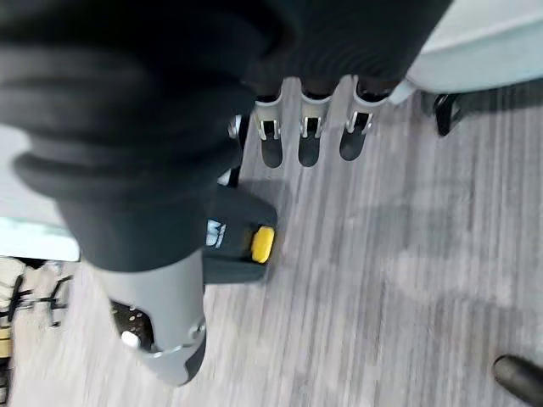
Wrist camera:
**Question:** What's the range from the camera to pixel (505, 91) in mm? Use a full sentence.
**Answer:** Pixel (505, 91) is at a depth of 585 millimeters.

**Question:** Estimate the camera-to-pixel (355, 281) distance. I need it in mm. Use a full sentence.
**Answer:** The z-distance from the camera to pixel (355, 281) is 719 millimeters.

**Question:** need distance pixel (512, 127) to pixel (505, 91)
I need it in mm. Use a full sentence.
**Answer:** From pixel (512, 127) to pixel (505, 91) it is 90 millimeters.

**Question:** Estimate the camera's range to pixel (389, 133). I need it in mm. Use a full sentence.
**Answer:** Pixel (389, 133) lies at roughly 760 millimeters from the camera.

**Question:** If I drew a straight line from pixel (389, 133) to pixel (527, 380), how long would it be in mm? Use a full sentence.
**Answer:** Going straight from pixel (389, 133) to pixel (527, 380) covers 615 millimeters.

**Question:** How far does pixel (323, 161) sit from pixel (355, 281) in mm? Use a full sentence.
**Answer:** A straight line from pixel (355, 281) to pixel (323, 161) would be 403 millimeters long.

